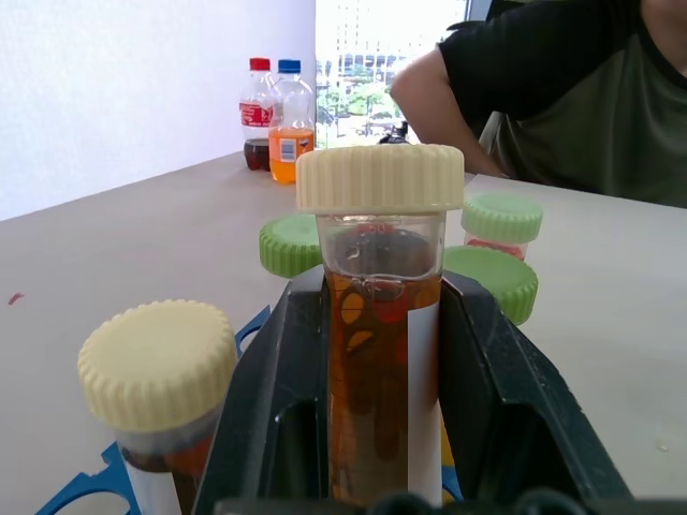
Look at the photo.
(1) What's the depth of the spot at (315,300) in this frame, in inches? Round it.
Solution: 3 in
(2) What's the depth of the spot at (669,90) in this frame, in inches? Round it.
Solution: 26 in
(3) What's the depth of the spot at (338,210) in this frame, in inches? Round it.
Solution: 3 in
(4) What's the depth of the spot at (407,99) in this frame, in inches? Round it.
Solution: 30 in
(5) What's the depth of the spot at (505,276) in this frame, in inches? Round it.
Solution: 6 in
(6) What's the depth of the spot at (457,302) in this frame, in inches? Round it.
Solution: 3 in
